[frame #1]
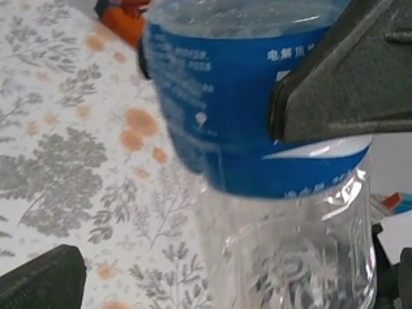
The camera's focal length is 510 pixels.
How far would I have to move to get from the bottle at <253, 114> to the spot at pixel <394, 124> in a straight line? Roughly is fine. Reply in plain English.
About 4cm.
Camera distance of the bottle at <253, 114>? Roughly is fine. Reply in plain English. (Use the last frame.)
12cm.
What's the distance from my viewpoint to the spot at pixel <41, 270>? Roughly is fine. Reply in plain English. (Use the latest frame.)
Estimated at 12cm.
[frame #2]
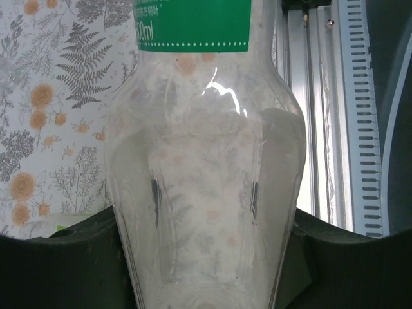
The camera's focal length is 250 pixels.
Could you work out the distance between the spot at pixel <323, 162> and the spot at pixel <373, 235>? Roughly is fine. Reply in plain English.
That's roughly 10cm.
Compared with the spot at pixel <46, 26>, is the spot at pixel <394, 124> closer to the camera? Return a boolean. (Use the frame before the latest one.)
true
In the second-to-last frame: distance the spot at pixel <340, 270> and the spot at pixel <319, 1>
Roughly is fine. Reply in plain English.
About 8cm.
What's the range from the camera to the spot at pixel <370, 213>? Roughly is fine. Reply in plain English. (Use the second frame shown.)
Close to 31cm.
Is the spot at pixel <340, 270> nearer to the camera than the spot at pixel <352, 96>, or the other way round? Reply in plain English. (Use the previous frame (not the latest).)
The spot at pixel <352, 96> is nearer the lens.
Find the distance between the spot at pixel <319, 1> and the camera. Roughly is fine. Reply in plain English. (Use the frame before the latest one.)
Roughly 12cm from the viewpoint.
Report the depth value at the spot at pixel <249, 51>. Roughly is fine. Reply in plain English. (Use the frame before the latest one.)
About 12cm.
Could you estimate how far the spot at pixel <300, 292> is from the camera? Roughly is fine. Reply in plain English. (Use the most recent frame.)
Depth: 7cm.
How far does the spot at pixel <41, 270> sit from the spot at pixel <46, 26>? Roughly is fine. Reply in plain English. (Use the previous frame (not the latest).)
63cm
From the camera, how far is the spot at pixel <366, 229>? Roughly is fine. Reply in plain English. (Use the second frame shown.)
Depth: 31cm.
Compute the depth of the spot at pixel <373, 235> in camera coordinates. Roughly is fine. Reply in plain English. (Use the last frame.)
I'd estimate 30cm.
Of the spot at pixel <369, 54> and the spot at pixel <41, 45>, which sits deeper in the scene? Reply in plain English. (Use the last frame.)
The farther one is the spot at pixel <41, 45>.
